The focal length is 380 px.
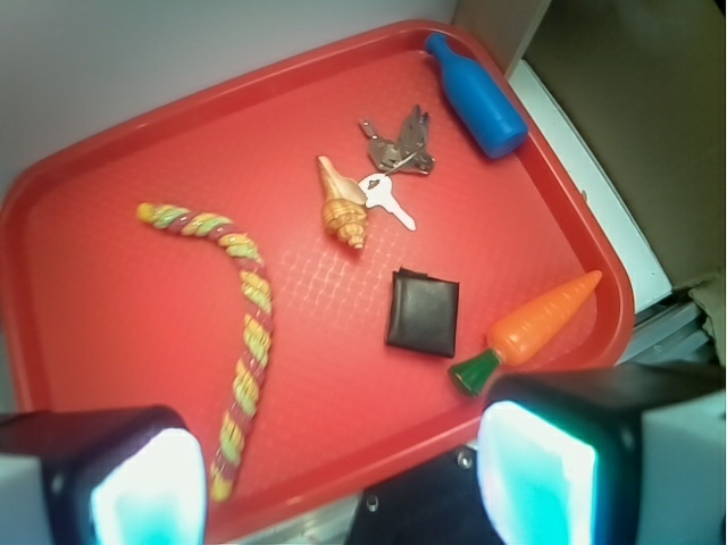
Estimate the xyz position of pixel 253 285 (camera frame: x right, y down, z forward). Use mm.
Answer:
(-60, 5, 245)

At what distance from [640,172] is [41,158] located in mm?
453

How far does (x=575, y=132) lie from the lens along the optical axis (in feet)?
0.979

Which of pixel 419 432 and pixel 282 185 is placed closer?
pixel 419 432

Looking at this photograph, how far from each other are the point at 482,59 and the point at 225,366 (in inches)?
11.97

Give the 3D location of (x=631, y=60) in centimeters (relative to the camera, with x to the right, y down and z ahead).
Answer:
(19.2, -14.7, 22.9)

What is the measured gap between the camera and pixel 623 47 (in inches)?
9.05

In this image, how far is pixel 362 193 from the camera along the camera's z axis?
10.06 inches

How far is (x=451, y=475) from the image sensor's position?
8.44 inches

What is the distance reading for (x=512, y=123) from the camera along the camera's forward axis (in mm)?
256

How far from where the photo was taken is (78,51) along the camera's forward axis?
8.67 inches

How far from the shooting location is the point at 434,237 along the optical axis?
26.5cm

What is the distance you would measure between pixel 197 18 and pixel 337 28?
109 mm

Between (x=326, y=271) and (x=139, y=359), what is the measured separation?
0.460 feet

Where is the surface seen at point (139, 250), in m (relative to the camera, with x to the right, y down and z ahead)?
(-0.149, -0.020, 0.267)

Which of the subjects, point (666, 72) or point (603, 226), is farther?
point (603, 226)

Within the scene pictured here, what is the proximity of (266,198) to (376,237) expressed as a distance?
86 mm

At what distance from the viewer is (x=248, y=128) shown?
291mm

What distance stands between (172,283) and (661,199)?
35.2cm

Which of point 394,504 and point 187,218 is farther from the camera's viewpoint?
point 187,218

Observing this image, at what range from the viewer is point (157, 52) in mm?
246
